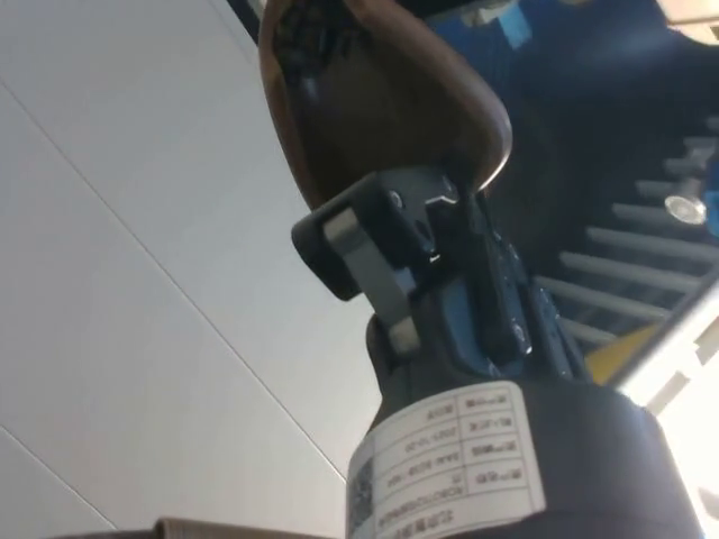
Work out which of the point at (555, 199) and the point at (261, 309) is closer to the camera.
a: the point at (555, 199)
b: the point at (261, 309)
b
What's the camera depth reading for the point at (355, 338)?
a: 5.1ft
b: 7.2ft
a
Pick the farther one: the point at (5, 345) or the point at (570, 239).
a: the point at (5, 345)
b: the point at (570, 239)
b
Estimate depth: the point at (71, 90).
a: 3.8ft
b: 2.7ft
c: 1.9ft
a
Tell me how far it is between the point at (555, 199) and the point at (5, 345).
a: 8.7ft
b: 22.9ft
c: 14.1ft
a
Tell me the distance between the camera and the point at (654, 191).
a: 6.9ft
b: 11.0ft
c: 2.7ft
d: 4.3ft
b
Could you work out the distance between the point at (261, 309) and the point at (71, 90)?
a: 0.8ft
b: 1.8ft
b
